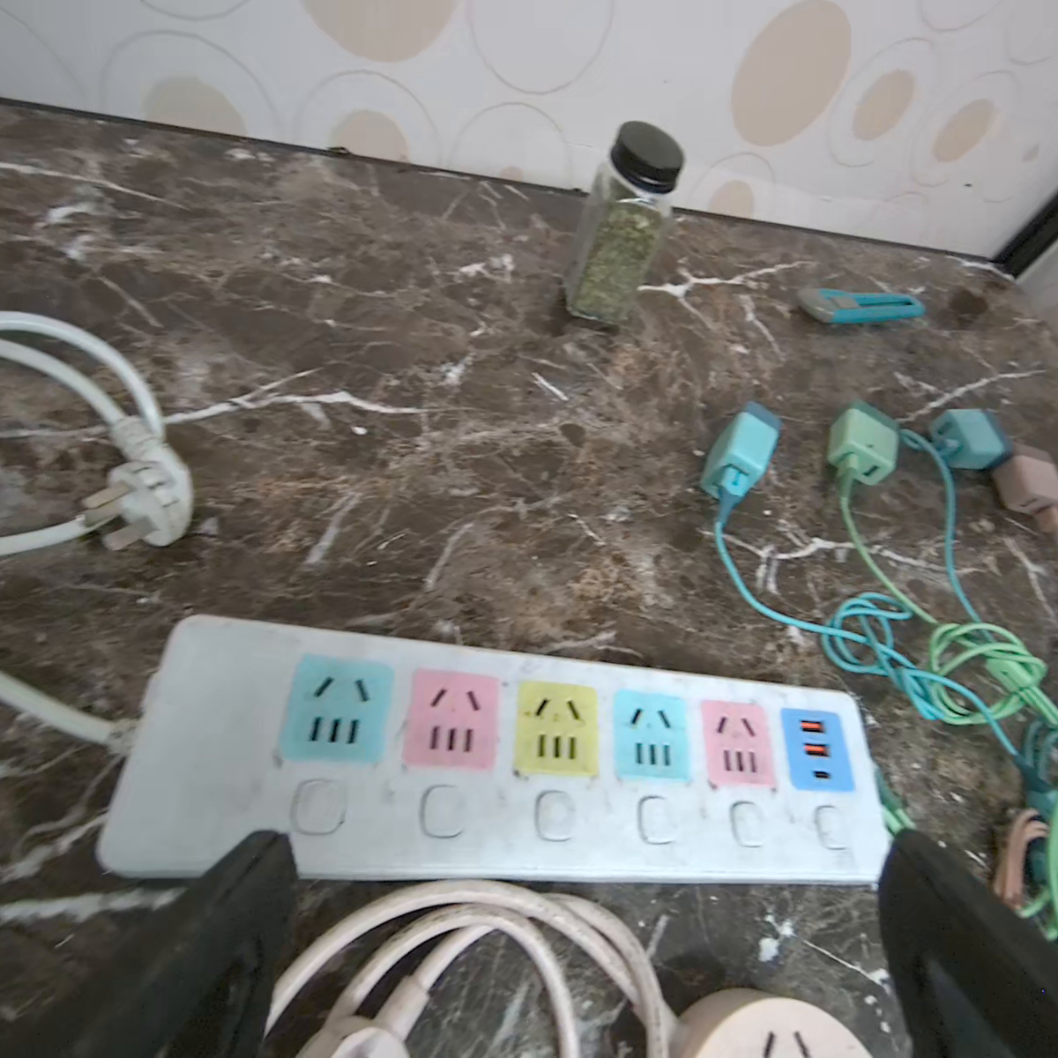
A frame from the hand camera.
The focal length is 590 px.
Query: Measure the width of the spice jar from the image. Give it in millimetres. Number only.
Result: 51
